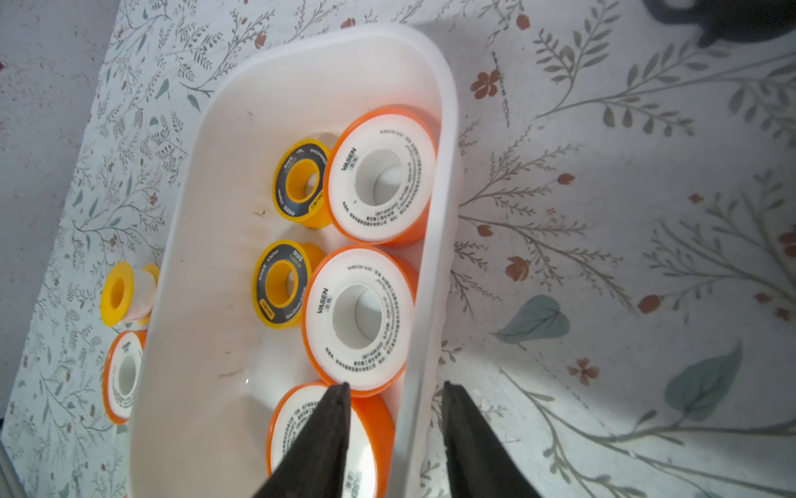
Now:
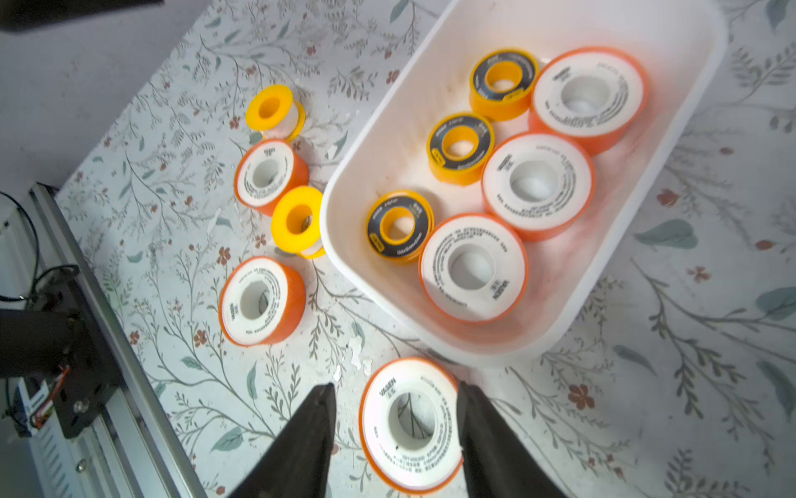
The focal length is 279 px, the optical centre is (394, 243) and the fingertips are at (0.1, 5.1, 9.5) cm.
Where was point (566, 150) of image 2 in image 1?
[377, 262]
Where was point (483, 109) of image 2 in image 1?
[297, 227]
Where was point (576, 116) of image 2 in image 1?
[377, 211]
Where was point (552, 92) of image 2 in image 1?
[346, 187]
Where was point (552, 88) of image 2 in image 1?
[344, 182]
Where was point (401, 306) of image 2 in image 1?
out of view
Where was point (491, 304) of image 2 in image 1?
out of view
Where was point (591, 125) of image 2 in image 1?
[395, 216]
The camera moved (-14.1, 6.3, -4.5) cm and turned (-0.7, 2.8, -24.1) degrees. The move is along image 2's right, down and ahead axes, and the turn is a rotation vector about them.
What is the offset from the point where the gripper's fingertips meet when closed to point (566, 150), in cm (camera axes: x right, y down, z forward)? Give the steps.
In image 1: (377, 262)
Lens distortion: small
With the camera's turn undone = (377, 262) rotated by (0.7, -2.8, 24.1) degrees = (358, 247)
Parallax in x = 358 - 566 = -208 px
Pixels from centre = 358 - 394 = -36 px
Depth = (focal length × move right - pixels from centre × move ahead) / parallax = (279 × (-14.1) - (-36) × (-4.5)) / (-208) = (-3933.9 - 162) / (-208) = -4095.9 / (-208) = 19.7 cm
Right of the camera ≈ 12.2 cm
Down from the camera ≈ -6.2 cm
From the fingertips = (right, down, depth) - fingertips = (12.2, -6.2, 19.7) - (0.1, 5.1, 9.5) = (12.1, -11.3, 10.2) cm
Between the fingers? no
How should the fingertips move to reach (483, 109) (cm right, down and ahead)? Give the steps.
In image 1: (297, 227)
Lens distortion: small
With the camera's turn undone = (297, 227) rotated by (0.7, -2.8, 24.1) degrees = (298, 182)
Parallax in x = 298 - 483 = -185 px
Pixels from centre = 298 - 394 = -96 px
Depth = (focal length × move right - pixels from centre × move ahead) / parallax = (279 × (-14.1) - (-96) × (-4.5)) / (-185) = (-3933.9 - 432) / (-185) = -4365.9 / (-185) = 23.6 cm
Right of the camera ≈ 7.5 cm
Down from the camera ≈ -10.6 cm
From the fingertips = (right, down, depth) - fingertips = (7.5, -10.6, 23.6) - (0.1, 5.1, 9.5) = (7.4, -15.7, 14.1) cm
Between the fingers? no
